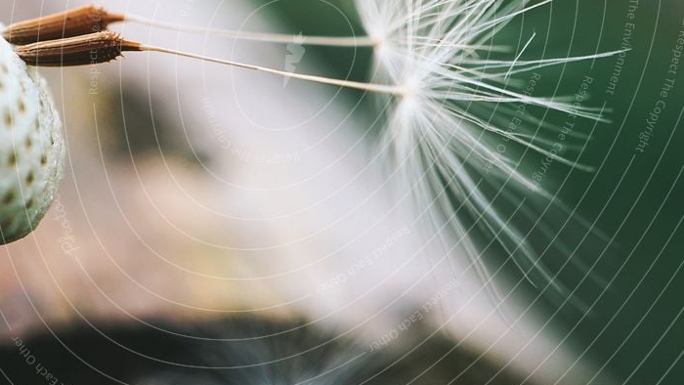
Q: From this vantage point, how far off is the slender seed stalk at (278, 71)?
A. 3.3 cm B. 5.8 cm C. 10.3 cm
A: A
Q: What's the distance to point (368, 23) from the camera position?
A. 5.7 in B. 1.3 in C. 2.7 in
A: B
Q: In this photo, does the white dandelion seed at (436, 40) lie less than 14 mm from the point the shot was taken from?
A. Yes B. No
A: B
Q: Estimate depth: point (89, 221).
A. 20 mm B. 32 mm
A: B
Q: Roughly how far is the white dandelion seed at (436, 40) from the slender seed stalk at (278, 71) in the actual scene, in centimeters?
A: 0.4 cm
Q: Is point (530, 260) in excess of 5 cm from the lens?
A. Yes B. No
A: B
